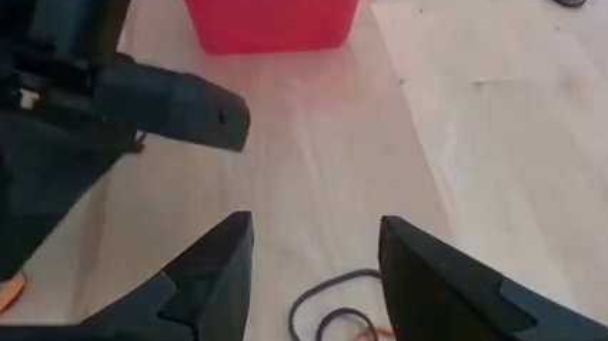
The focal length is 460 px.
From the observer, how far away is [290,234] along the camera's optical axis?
247 millimetres

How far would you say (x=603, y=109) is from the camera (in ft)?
1.00

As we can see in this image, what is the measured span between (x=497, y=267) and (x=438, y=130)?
0.299 ft

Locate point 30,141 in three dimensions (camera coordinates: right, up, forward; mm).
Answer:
(-100, 10, 163)

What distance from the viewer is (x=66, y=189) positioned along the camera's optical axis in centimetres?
18.2

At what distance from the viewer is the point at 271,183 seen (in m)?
0.27

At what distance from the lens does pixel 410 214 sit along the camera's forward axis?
256 millimetres

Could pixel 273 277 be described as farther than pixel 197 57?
No

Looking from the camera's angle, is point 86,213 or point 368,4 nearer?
point 86,213

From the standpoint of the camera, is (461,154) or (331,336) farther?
(461,154)

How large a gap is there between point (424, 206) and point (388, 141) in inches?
1.88

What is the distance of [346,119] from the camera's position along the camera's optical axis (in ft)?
0.97

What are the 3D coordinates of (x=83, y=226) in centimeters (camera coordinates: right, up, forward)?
(-12.0, -3.0, 24.6)

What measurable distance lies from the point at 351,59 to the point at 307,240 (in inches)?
5.78

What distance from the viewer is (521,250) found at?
0.24 metres

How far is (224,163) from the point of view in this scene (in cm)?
27.4

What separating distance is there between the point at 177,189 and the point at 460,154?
167 mm

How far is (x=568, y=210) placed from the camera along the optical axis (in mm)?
260

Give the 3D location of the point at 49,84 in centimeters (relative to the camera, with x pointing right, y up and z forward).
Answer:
(-9.4, 3.1, 16.4)

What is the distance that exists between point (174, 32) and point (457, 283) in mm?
320

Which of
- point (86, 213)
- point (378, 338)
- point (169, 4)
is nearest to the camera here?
point (378, 338)

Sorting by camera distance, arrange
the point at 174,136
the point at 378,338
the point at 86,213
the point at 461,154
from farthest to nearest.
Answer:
the point at 461,154, the point at 86,213, the point at 378,338, the point at 174,136

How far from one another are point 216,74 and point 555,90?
0.23 m
